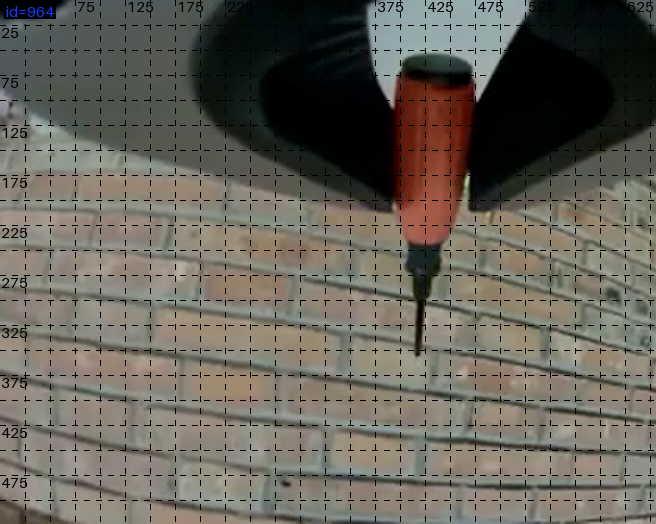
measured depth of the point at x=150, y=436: 37.1 cm
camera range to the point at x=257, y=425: 37.5 cm
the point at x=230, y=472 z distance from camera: 35.4 cm
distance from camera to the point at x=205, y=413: 38.1 cm
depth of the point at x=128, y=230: 46.8 cm
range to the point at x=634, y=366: 39.8 cm
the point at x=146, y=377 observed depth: 39.8 cm
